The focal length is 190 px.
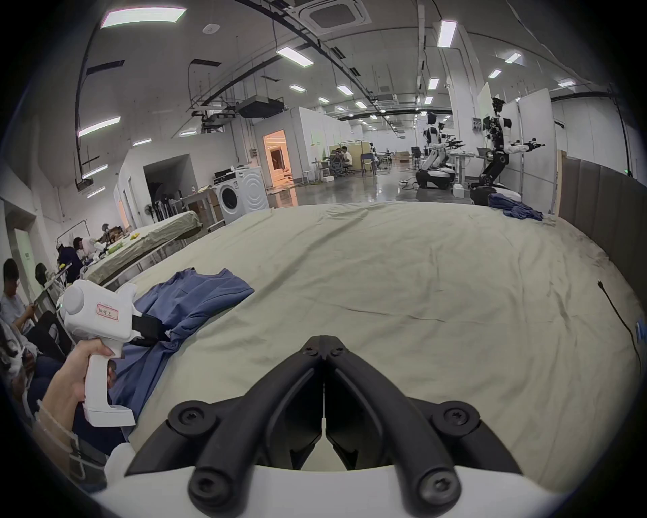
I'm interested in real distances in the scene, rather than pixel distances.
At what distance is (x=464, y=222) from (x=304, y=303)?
613mm

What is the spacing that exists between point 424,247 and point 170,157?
25.061ft

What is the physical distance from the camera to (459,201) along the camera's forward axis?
2.412m

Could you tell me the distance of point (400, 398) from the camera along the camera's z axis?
0.183 feet

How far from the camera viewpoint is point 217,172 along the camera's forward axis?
6.273 m

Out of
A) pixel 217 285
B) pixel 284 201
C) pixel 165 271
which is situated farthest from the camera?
pixel 284 201

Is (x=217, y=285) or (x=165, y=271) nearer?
(x=217, y=285)

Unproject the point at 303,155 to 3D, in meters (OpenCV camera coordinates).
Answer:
(-0.751, -3.845, 6.397)

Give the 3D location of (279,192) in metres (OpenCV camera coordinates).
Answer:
(-1.487, -2.265, 6.085)

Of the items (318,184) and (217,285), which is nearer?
(217,285)

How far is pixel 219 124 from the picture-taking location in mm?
5708

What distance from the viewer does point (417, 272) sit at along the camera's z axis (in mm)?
355

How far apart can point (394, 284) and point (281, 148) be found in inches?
311.45

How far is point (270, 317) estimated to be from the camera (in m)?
0.306

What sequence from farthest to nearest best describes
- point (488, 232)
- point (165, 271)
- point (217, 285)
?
point (165, 271), point (488, 232), point (217, 285)

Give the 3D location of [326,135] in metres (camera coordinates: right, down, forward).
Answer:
(0.129, -4.938, 6.621)

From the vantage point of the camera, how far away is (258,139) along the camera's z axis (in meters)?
6.704

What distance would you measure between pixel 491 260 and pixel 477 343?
25.9 centimetres

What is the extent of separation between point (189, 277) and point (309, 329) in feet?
1.412

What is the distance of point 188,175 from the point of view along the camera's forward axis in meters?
5.551

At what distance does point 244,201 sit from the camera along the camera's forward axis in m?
2.598

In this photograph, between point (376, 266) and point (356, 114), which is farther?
point (356, 114)

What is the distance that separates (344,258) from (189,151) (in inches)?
307.34
